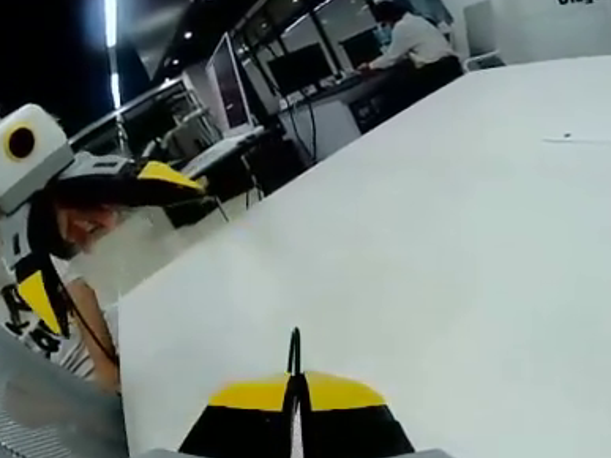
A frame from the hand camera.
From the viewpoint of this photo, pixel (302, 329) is 0.276 meters away.
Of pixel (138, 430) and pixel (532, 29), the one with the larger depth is pixel (532, 29).
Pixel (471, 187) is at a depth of 0.347 meters.
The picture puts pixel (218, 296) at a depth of 0.388 meters.
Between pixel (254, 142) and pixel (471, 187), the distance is 0.541 meters.
